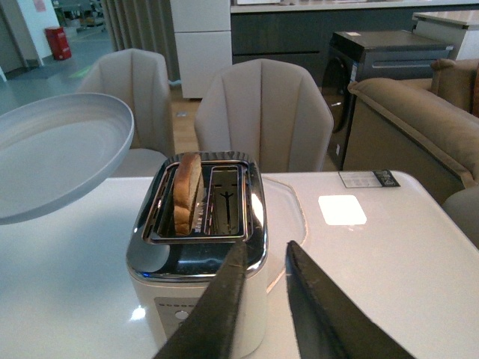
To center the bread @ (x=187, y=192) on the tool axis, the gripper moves 7.0 cm to the left and 11.5 cm down.
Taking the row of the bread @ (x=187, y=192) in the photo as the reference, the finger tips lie below it.
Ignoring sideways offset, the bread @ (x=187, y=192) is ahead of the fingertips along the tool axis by 22.1 cm.
